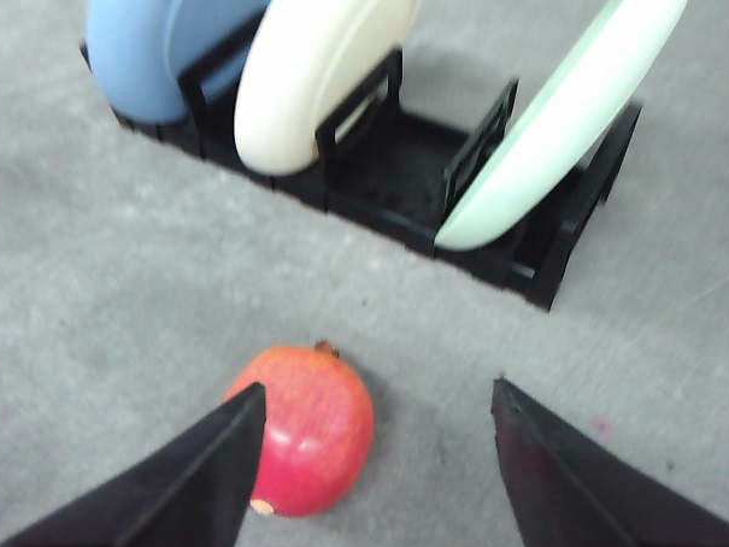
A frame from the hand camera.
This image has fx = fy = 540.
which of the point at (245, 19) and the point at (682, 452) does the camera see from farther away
The point at (245, 19) is further.
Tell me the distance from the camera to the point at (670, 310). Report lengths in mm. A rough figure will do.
The depth is 336 mm.
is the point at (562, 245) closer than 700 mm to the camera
Yes
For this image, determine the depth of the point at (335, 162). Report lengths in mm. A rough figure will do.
It's about 388 mm away.
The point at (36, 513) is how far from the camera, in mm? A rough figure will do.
The camera is 300 mm from the point at (36, 513).
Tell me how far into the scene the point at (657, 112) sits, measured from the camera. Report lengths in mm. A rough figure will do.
Looks like 442 mm.
